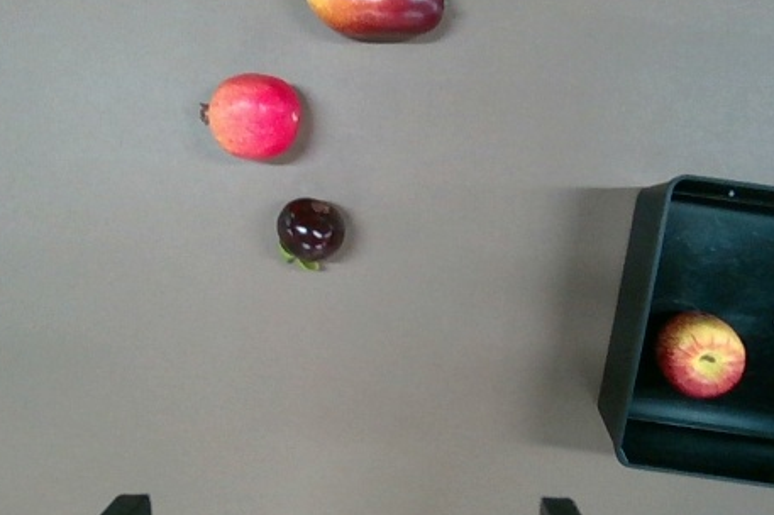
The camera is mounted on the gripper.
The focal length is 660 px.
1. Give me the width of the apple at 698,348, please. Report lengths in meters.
0.077m
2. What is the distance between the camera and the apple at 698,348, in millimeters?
559mm
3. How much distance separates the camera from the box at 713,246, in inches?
24.0in
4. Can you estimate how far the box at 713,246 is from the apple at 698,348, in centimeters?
10.9cm
